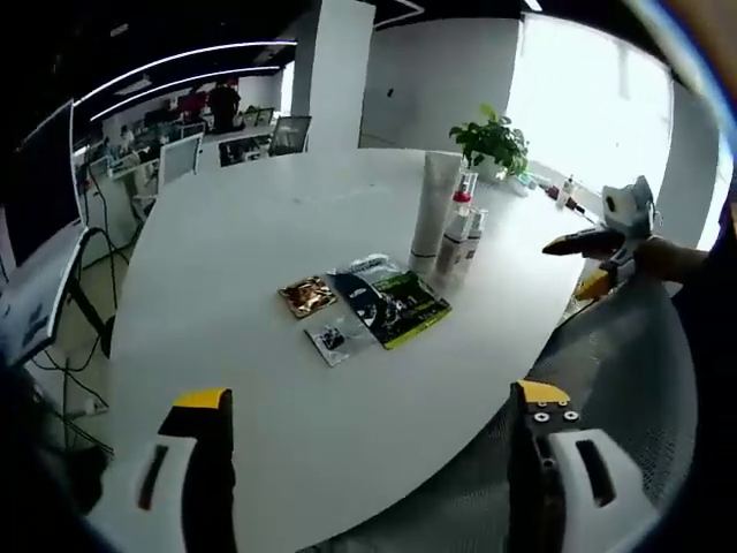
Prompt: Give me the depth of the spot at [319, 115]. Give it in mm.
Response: I'd say 2354 mm.

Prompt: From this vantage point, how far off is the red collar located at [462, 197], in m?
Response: Somewhere near 0.33 m.

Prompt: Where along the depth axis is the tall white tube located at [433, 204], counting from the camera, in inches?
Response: The camera is 12 in from the tall white tube located at [433, 204].

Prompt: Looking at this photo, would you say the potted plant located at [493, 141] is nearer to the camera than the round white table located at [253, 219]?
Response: no

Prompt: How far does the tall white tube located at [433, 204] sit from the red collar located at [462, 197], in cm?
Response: 6 cm or so.

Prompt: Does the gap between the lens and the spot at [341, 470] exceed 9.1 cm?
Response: yes

